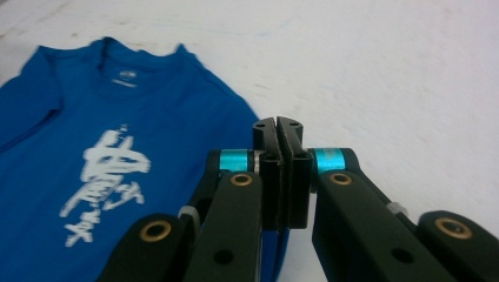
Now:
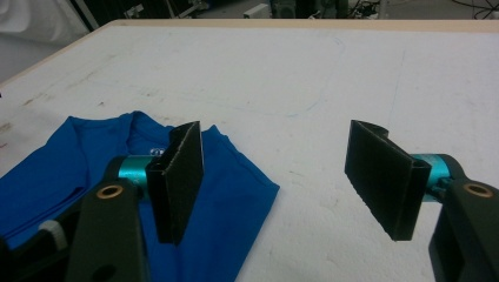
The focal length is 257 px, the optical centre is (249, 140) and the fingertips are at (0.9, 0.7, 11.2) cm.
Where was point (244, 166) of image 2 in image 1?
[212, 82]
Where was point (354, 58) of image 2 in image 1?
out of view
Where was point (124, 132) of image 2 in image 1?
[95, 58]
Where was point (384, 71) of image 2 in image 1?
out of view
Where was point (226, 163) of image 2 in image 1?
[195, 82]
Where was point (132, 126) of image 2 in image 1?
[104, 53]
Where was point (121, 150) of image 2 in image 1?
[93, 76]
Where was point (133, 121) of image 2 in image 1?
[105, 48]
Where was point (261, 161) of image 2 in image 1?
[229, 77]
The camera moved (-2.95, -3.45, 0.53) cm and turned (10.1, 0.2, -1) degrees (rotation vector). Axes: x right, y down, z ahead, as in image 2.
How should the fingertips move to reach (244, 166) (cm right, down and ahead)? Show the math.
Same point in image 1: (212, 82)
Lens distortion: small
Corrected for the turn = (212, 82) rotated by (-10.1, -0.2, 1) degrees = (213, 128)
Parallax in y = 128 − 166 = -38 px
Pixels from centre = 128 − 140 = -12 px
Depth = (focal length × move down − pixels from centre × move ahead) ÷ parallax = (257 × (-3.45) − (-12) × 0.53) ÷ (-38) = (-886.65 − (-6.36)) ÷ (-38) = -880.29 ÷ (-38) = 23.2 cm
Right of the camera = (x − centre x) × depth ÷ focal length = (244 − 249) × 23.2 ÷ 257 = -0.5 cm
Down from the camera = (y − centre y) × depth ÷ focal length = (166 − 140) × 23.2 ÷ 257 = 2.3 cm
Offset = (right, down, depth) − fingertips = (-0.5, 2.3, 23.2) − (0.9, 0.7, 11.2) = (-1.4, 1.6, 12.0) cm
Between the fingers? no
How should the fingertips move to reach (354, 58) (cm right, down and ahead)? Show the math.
Same point in image 1: out of view, so can't triangulate
Estimated depth ≈ 31.6 cm
Right of the camera ≈ 13.1 cm
Down from the camera ≈ -10.2 cm
Offset = (right, down, depth) − fingertips = (13.1, -10.2, 31.6) − (0.9, 0.7, 11.2) = (12.2, -10.9, 20.4) cm
Between the fingers? no
